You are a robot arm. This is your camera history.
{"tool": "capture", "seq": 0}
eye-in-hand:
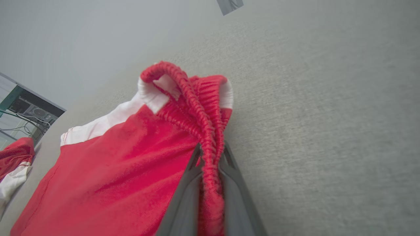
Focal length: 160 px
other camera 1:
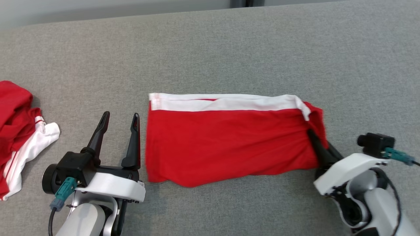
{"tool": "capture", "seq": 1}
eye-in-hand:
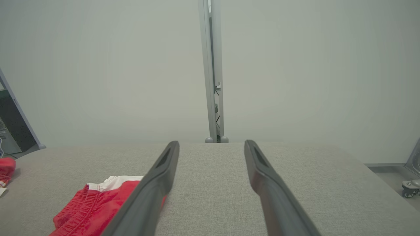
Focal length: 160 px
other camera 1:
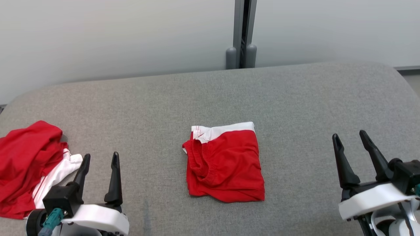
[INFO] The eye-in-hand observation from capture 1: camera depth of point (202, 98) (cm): 72
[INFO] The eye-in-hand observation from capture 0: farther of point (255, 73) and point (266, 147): point (255, 73)
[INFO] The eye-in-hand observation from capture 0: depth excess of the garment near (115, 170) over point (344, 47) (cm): 3
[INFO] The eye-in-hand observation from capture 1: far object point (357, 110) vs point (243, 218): point (357, 110)
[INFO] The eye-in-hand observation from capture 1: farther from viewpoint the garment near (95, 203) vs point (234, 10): point (234, 10)
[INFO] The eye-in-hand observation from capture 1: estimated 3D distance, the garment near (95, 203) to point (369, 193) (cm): 49
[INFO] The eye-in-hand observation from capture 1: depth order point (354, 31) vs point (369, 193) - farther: point (354, 31)
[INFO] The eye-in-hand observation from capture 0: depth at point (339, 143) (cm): 8
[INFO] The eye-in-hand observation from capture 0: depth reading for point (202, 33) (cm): 26
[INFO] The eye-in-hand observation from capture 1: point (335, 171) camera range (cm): 35
